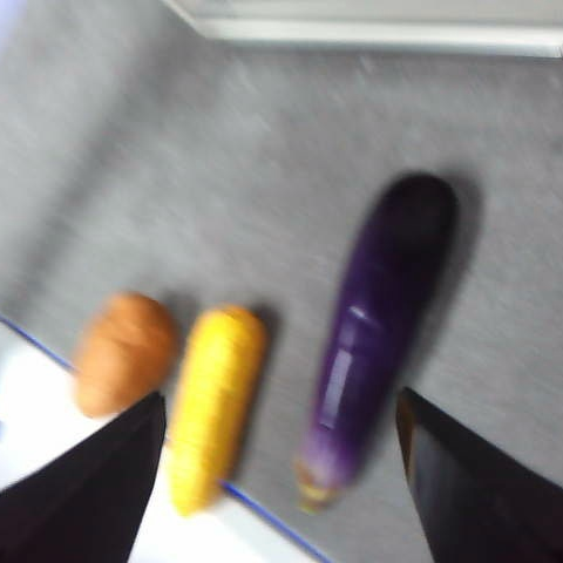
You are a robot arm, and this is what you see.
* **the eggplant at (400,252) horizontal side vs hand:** Right
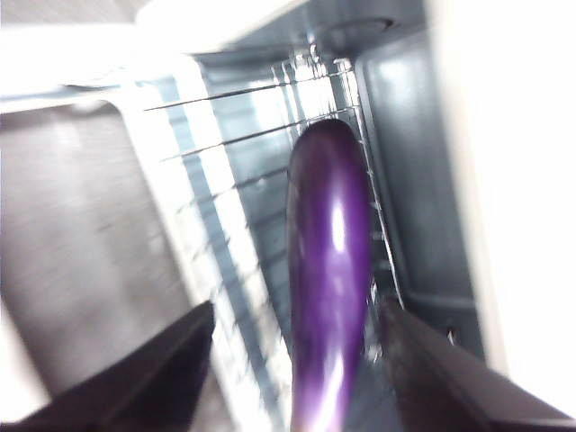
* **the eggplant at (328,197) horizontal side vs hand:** Right
